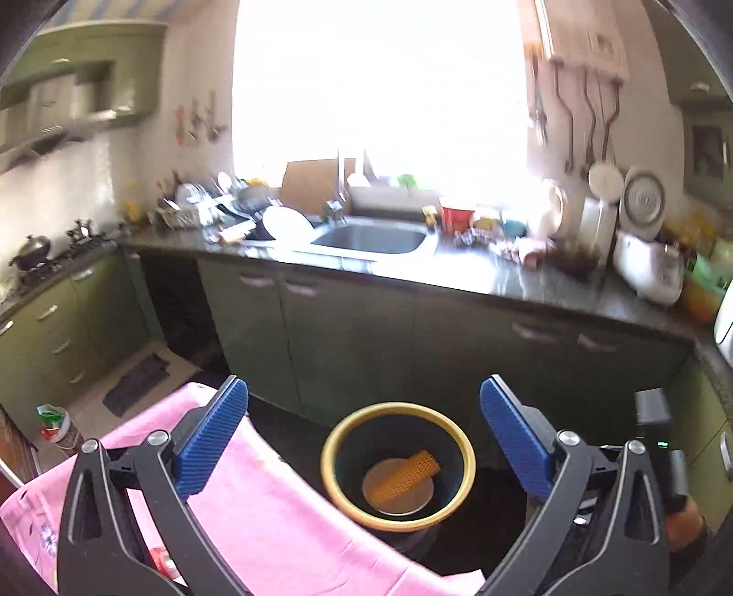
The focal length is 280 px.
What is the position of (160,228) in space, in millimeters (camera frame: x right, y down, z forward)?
(-1255, -452, 1377)

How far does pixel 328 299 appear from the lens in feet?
2.513

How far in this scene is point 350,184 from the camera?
1.169 m

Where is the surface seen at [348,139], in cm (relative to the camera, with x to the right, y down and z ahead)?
(-6.3, -72.0, 111.0)

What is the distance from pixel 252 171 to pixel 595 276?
65.19 inches

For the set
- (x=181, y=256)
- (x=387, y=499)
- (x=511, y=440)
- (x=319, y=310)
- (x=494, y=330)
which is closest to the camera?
(x=511, y=440)

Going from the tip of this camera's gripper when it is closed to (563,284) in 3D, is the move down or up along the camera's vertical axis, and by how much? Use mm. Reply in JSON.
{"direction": "up", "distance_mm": 79}

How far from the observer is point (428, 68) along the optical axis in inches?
33.48

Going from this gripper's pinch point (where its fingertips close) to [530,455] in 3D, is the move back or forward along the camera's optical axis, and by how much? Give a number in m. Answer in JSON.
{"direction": "back", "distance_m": 0.065}

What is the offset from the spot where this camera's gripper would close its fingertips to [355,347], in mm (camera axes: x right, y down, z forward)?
(-21, 101, 682)

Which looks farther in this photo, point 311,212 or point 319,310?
point 311,212

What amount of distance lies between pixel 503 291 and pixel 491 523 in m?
0.849

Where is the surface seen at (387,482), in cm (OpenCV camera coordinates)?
(4.5, 33.4, 44.2)

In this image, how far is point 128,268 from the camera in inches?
50.06

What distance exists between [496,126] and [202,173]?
5.347ft

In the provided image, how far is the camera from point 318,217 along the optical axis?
3.805ft

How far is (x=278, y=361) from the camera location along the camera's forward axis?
3.282 feet

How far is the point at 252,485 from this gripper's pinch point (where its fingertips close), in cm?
29.3

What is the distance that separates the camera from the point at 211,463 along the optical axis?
74 millimetres

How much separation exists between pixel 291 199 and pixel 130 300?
1229 mm

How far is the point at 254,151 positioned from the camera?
134.3cm

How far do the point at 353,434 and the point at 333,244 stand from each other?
750 mm

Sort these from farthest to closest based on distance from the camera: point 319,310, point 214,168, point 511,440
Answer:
point 214,168 > point 319,310 > point 511,440

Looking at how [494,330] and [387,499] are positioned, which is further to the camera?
[494,330]

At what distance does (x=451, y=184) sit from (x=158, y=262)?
1.369m

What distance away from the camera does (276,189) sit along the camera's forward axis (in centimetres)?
130.1

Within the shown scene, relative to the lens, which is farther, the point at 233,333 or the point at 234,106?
the point at 234,106
